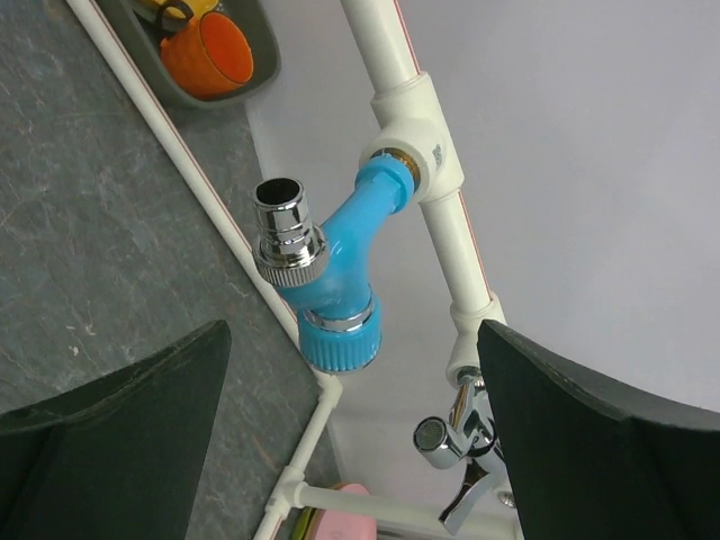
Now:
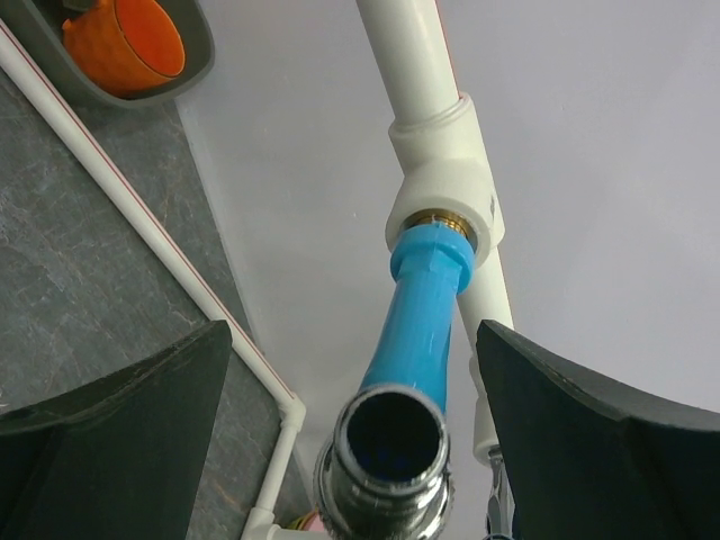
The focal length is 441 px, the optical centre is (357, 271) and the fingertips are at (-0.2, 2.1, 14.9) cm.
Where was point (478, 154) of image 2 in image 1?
[432, 115]
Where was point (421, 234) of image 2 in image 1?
[372, 163]
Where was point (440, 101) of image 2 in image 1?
[400, 75]
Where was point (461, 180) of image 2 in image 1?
[412, 130]
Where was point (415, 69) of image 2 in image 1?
[380, 51]
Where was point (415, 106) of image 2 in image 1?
[383, 79]
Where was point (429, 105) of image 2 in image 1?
[393, 78]
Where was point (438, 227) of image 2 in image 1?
[385, 157]
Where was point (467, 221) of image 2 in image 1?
[411, 156]
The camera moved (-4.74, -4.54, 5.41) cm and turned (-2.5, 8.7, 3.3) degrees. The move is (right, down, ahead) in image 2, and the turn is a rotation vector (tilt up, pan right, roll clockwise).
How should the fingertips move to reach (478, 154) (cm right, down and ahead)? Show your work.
Match in image 1: (432, 115)
Lens distortion: small
With the camera's turn undone = (432, 115) rotated by (2.5, -8.7, -3.3) degrees = (355, 93)
Shift in x = 355 - 478 = -123 px
Pixels from centre = 355 - 357 = -2 px
Depth = (focal length · move right - pixels from centre · move ahead) / shift = (441 · (-4.74) - (-2) · 5.41) / (-123) = (-2090.34 - (-10.82)) / (-123) = -2079.52 / (-123) = 16.9 cm
Right of the camera = (x - centre x) · depth / focal length = (478 - 357) · 16.9 / 441 = 4.6 cm
Down from the camera = (y - centre y) · depth / focal length = (154 - 271) · 16.9 / 441 = -4.5 cm
From the fingertips = (right, down, depth) - fingertips = (4.6, -4.5, 16.9) - (-0.2, 2.1, 14.9) = (4.8, -6.6, 2.0) cm
If I closed now, would that point be between the fingertips? no
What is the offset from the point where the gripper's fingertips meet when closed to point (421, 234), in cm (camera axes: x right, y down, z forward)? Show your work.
Match in image 1: (372, 163)
Lens distortion: small
With the camera's turn undone = (372, 163) rotated by (2.5, -8.7, -3.3) degrees = (298, 143)
Shift in x = 298 - 421 = -123 px
Pixels from centre = 298 - 357 = -59 px
Depth = (focal length · move right - pixels from centre · move ahead) / shift = (441 · (-4.74) - (-59) · 5.41) / (-123) = (-2090.34 - (-319.19)) / (-123) = -1771.15 / (-123) = 14.4 cm
Right of the camera = (x - centre x) · depth / focal length = (421 - 357) · 14.4 / 441 = 2.1 cm
Down from the camera = (y - centre y) · depth / focal length = (234 - 271) · 14.4 / 441 = -1.2 cm
From the fingertips = (right, down, depth) - fingertips = (2.1, -1.2, 14.4) - (-0.2, 2.1, 14.9) = (2.3, -3.3, -0.5) cm
If I closed now, would that point be between the fingertips? no
